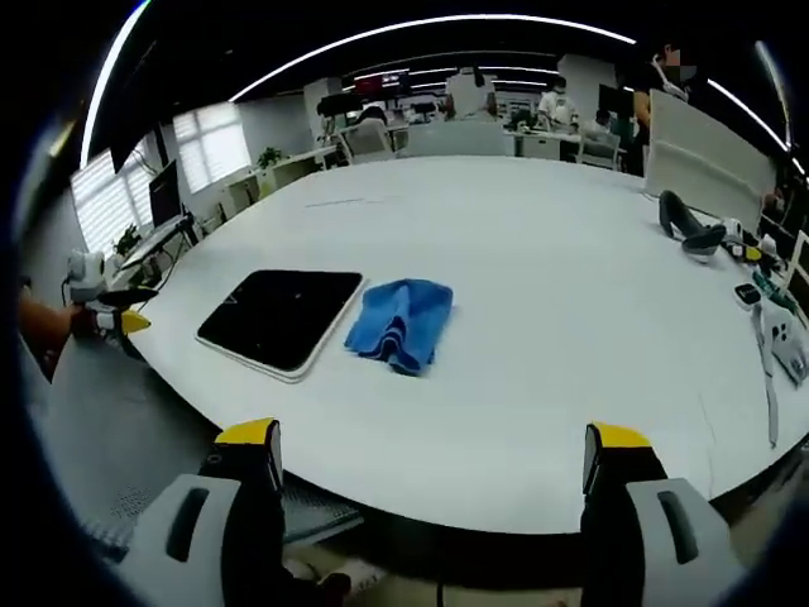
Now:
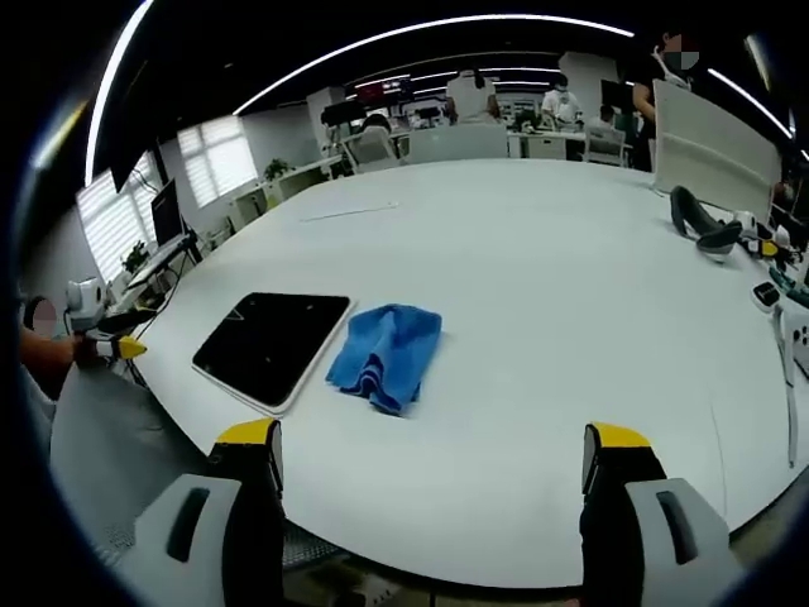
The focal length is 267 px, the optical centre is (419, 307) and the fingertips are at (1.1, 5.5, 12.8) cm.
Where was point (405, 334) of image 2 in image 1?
[419, 304]
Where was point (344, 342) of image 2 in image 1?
[360, 311]
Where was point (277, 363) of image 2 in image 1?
[291, 332]
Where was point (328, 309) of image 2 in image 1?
[339, 286]
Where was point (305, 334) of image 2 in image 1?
[318, 306]
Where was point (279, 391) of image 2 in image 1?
[294, 358]
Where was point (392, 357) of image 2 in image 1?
[409, 323]
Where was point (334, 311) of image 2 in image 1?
[346, 288]
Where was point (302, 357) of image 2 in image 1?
[316, 327]
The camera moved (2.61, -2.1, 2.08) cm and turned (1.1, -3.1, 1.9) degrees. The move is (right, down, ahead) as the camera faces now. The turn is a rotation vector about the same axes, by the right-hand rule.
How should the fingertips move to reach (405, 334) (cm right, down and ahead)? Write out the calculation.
In image 1: (419, 304)
Lens distortion: small
Corrected for the turn = (419, 304) rotated by (-1.1, 3.1, -1.9) degrees = (433, 309)
Parallax in x = 433 − 405 = 28 px
Pixels from centre = 433 − 419 = 14 px
Depth = (focal length × move right − pixels from centre × move ahead) ÷ parallax = (267 × 2.61 − 14 × 2.08) ÷ 28 = (696.87 − 29.12) ÷ 28 = 667.75 ÷ 28 = 23.8 cm
Right of the camera = (x − centre x) × depth ÷ focal length = (405 − 419) × 23.8 ÷ 267 = -1.2 cm
Down from the camera = (y − centre y) × depth ÷ focal length = (334 − 307) × 23.8 ÷ 267 = 2.4 cm
From the fingertips = (right, down, depth) − fingertips = (-1.2, 2.4, 23.8) − (1.1, 5.5, 12.8) = (-2.3, -3.1, 11.0) cm
Would closing now pinch that exact spot? no
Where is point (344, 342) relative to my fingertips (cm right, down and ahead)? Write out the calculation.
In image 1: (360, 311)
Lens distortion: small
Corrected for the turn = (360, 311) rotated by (-1.1, 3.1, -1.9) degrees = (375, 318)
Parallax in x = 375 − 344 = 31 px
Pixels from centre = 375 − 419 = -44 px
Depth = (focal length × move right − pixels from centre × move ahead) ÷ parallax = (267 × 2.61 − (-44) × 2.08) ÷ 31 = (696.87 − (-91.52)) ÷ 31 = 788.39 ÷ 31 = 25.4 cm
Right of the camera ≈ -7.5 cm
Down from the camera ≈ 3.4 cm
From the fingertips = (right, down, depth) − fingertips = (-7.5, 3.4, 25.4) − (1.1, 5.5, 12.8) = (-8.6, -2.1, 12.6) cm
Would closing now pinch that exact spot? no
